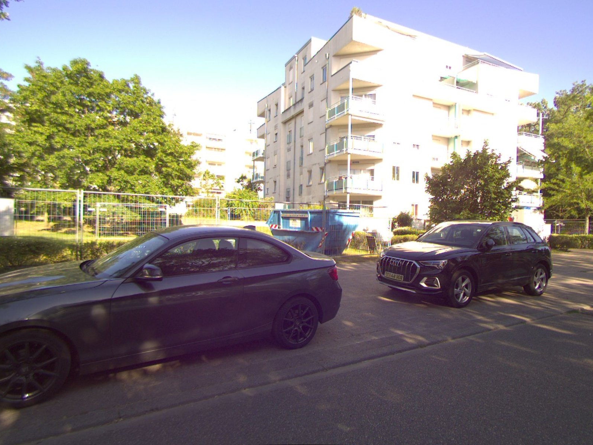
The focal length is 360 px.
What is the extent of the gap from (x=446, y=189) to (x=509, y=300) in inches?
536

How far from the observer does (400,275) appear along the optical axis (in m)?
6.93

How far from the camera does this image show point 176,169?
23246 mm

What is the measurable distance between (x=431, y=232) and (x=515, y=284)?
115 inches

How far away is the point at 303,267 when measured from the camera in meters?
4.57

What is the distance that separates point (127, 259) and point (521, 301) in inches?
282

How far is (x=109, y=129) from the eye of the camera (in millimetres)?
21644

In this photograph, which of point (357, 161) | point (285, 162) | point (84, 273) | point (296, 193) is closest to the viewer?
point (84, 273)

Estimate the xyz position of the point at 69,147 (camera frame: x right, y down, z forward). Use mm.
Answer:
(-12454, -3947, 20433)

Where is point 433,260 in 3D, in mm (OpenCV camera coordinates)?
(2518, 676, 6620)

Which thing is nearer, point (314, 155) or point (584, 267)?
point (584, 267)

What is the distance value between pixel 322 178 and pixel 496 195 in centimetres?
1504

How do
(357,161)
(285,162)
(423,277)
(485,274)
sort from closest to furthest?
(423,277)
(485,274)
(357,161)
(285,162)

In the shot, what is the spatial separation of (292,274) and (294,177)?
32.7 meters

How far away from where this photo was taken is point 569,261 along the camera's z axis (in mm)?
13906

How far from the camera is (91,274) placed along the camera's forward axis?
3477 millimetres

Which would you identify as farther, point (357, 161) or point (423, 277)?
point (357, 161)

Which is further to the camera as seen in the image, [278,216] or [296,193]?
[296,193]

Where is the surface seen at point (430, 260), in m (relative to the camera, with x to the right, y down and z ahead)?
(2.50, 0.69, 6.72)

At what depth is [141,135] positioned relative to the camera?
73.8 feet

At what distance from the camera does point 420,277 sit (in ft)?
21.8

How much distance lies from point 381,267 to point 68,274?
18.3ft

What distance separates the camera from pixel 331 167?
1165 inches
